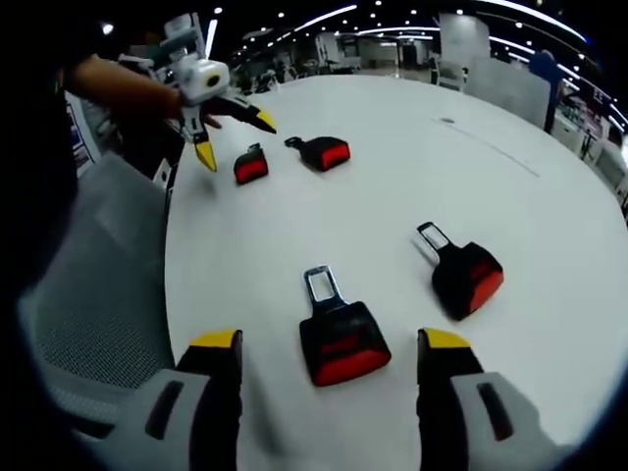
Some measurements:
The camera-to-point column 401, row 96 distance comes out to 20.9 in.
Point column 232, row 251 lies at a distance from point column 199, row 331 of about 3.5 in.
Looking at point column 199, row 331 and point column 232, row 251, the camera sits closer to point column 199, row 331.
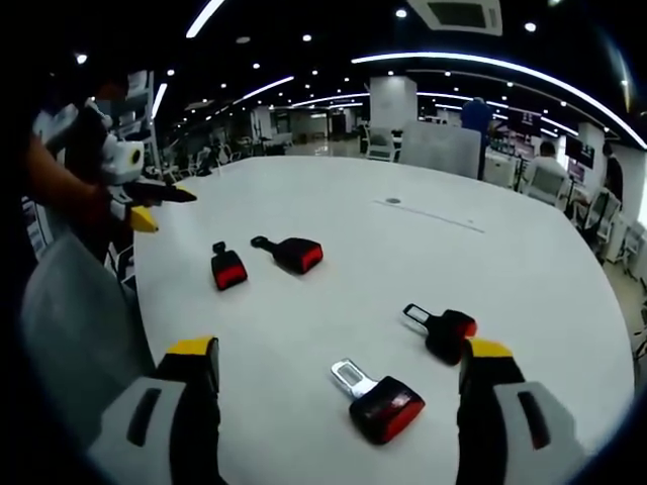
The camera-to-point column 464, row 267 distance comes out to 11.7 in.
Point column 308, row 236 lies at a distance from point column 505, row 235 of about 17.6 in.
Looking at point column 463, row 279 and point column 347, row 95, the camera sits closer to point column 463, row 279.
